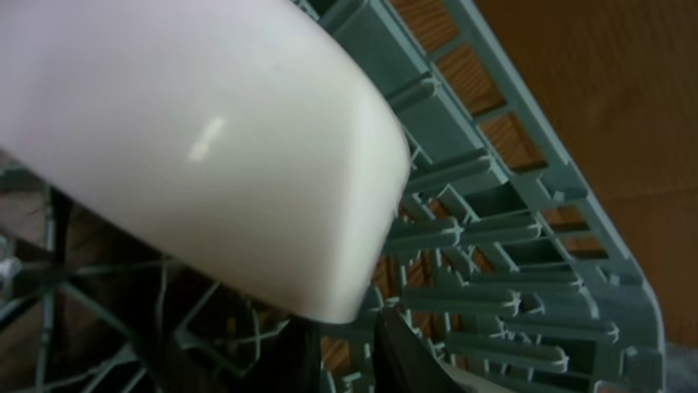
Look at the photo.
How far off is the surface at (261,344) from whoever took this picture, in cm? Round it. 17 cm.
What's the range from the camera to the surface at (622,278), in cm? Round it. 27 cm.
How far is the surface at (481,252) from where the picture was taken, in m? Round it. 0.31 m.
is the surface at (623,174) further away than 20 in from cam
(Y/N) N.
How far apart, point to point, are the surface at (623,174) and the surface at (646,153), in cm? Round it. 3 cm.
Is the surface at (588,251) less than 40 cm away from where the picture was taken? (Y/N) Y.
